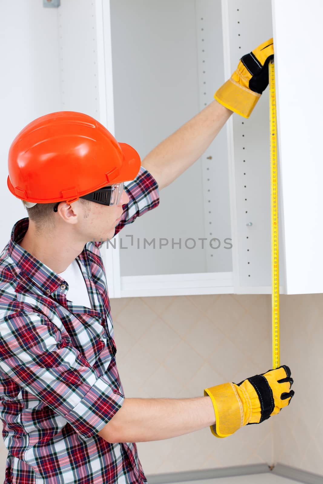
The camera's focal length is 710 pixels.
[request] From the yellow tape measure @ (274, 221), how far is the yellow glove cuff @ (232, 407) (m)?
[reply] about 0.5 metres
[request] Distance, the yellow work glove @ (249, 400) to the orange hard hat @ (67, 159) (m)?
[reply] about 0.6 metres
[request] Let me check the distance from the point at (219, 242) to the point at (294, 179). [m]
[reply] about 0.7 metres
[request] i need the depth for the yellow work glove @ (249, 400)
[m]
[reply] about 1.5 metres
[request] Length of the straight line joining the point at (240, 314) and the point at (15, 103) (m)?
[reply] about 1.0 metres
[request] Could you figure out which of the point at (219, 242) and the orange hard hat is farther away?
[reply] the point at (219, 242)
